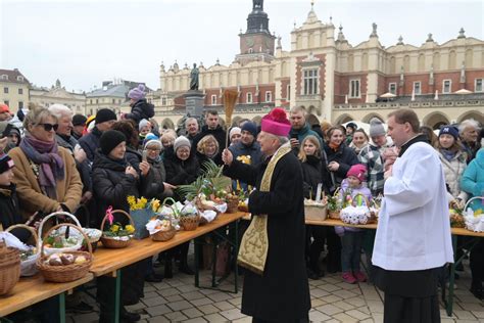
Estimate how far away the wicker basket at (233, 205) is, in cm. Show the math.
Edge pixels: (231, 196), (231, 213)
Physical size ≈ 21.6 cm
Apparent size = 213 − 196 = 17 px
Focal length ≈ 390 px
Distance = focal length × physical size ÷ apparent size = 390 × 21.6 ÷ 17 = 495.5 cm
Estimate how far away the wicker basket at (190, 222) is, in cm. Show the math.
Edge pixels: (179, 222), (199, 222)
Physical size ≈ 21.5 cm
Apparent size = 199 − 179 = 20 px
Distance = focal length × physical size ÷ apparent size = 390 × 21.5 ÷ 20 = 419.2 cm
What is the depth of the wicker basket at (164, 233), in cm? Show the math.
Edge pixels: (151, 239), (176, 230)
Physical size ≈ 25.0 cm
Apparent size = √((176 − 151)² + (239 − 230)²) = 27 px
Distance = focal length × physical size ÷ apparent size = 390 × 25.0 ÷ 27 = 361.1 cm
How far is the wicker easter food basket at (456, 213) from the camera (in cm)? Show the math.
Edge pixels: (454, 199), (457, 227)
Physical size ≈ 32.5 cm
Apparent size = √((457 − 454)² + (227 − 199)²) = 28 px
Distance = focal length × physical size ÷ apparent size = 390 × 32.5 ÷ 28 = 452.7 cm
